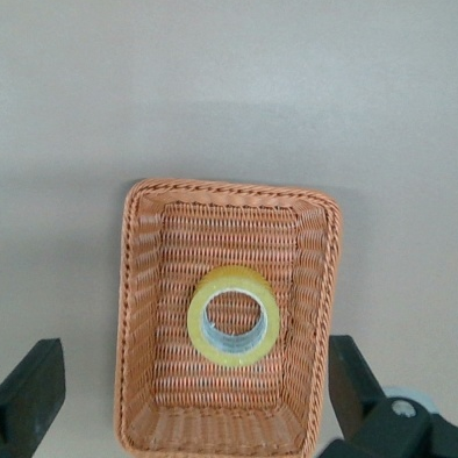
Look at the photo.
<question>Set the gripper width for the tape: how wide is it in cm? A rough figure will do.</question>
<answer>roughly 11 centimeters</answer>
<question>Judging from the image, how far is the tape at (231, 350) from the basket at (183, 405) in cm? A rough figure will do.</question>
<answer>approx 12 centimeters</answer>
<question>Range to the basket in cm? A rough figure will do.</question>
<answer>It's 59 centimeters away.</answer>
